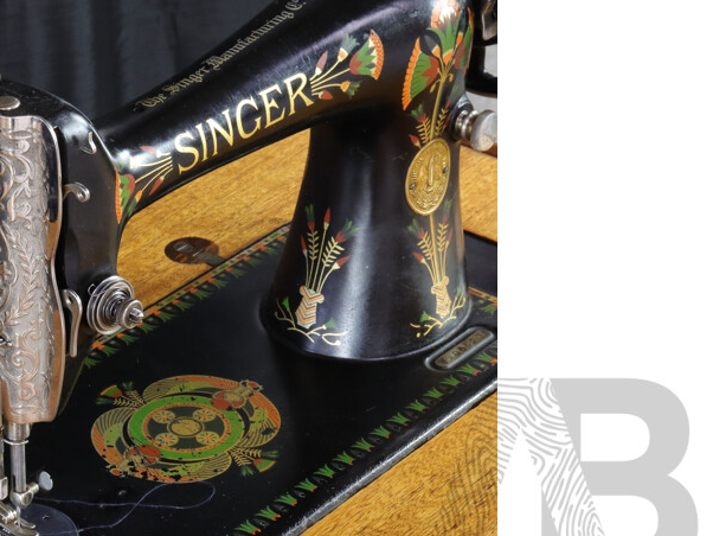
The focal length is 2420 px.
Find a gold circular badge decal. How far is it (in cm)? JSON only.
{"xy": [428, 177], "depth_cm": 110.3}
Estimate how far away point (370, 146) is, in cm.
108.6
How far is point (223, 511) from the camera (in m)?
1.01
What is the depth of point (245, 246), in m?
1.22
